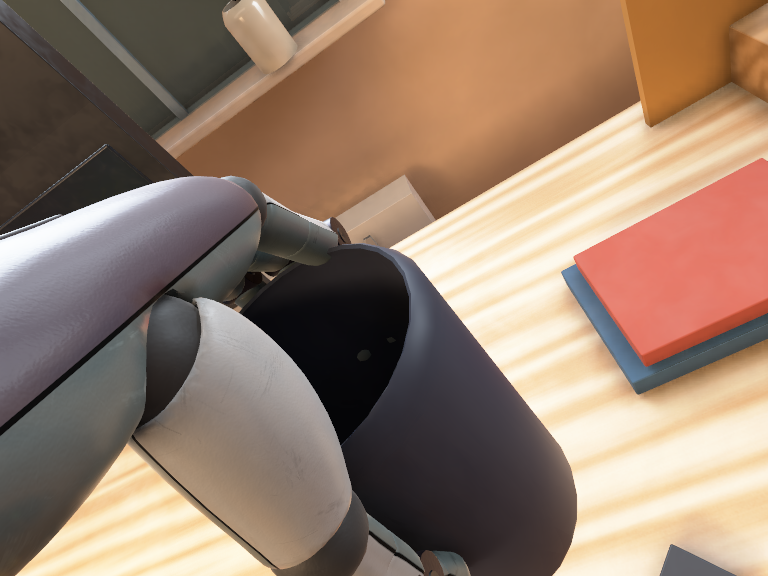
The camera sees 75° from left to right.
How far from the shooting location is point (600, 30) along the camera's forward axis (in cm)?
136.9

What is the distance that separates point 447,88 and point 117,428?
147.5cm

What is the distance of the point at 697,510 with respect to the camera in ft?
1.527

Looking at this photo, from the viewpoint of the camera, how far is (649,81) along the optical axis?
0.699 metres

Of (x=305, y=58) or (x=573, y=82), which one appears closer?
(x=305, y=58)

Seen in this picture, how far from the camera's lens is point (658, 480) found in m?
0.495

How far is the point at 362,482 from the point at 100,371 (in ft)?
0.233

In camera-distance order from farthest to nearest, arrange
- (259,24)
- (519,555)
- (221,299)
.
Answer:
1. (259,24)
2. (519,555)
3. (221,299)

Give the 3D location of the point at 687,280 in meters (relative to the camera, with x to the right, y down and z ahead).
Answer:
(0.323, -0.008, 0.531)

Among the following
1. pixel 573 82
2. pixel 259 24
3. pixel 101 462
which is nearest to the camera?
pixel 101 462

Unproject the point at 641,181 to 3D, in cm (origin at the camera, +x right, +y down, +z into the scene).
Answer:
(36.6, -15.1, 70.7)

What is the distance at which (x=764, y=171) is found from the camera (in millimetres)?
554

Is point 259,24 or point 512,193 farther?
point 259,24

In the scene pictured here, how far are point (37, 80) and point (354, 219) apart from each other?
949 millimetres

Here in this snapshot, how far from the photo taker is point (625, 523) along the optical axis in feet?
1.604

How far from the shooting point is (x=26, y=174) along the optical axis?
65.2cm

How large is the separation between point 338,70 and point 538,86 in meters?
0.586

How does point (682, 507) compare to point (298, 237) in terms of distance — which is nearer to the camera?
point (298, 237)

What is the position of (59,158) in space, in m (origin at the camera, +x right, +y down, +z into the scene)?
(-0.421, -0.168, 0.646)

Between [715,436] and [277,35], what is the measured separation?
1041 millimetres

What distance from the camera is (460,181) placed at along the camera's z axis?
1633 mm

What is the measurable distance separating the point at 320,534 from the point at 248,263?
0.059 m

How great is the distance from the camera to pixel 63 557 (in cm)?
90.2
